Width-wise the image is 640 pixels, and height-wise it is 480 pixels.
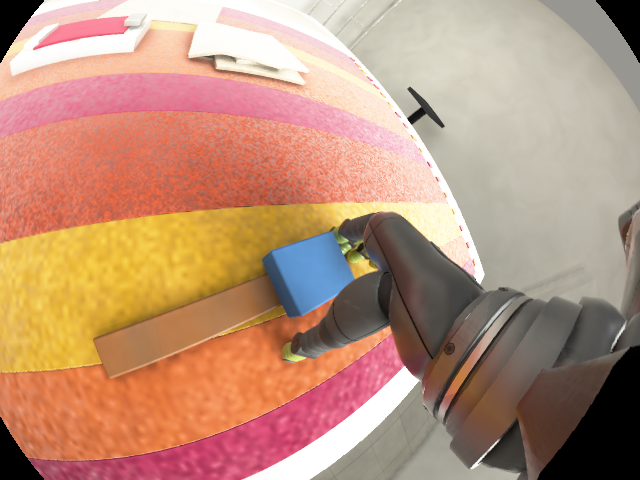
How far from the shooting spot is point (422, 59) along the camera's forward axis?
66.88 inches

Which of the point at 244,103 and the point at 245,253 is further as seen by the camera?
the point at 244,103

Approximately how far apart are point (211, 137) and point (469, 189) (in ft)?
7.168

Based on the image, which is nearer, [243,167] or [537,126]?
[243,167]

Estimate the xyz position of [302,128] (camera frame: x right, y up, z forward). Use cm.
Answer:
(-2.5, 15.9, 28.5)

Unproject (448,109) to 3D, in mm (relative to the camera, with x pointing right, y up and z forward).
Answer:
(1294, 1314, 1681)

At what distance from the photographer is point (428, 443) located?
100.6 centimetres

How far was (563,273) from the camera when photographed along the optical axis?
1.043 meters

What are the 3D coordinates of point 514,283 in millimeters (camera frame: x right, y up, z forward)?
(1793, -401, 1443)

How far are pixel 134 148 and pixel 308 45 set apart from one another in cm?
66.5

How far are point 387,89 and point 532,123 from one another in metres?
1.692

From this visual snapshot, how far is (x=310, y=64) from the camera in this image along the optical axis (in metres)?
0.426

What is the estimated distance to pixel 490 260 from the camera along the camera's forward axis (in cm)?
162.8

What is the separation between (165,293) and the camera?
0.406 ft

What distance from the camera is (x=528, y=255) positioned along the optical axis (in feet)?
4.349

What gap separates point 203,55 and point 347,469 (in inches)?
64.75

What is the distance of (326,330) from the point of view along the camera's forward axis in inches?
4.60

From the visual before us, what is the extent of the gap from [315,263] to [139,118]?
0.759 ft

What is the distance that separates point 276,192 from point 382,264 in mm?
145

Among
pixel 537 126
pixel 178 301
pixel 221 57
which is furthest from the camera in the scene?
pixel 537 126

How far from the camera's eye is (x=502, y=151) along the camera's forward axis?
4.536 ft

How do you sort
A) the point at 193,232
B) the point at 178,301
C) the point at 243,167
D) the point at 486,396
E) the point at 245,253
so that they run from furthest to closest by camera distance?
the point at 243,167 → the point at 245,253 → the point at 193,232 → the point at 178,301 → the point at 486,396

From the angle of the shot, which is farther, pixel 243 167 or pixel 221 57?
pixel 221 57
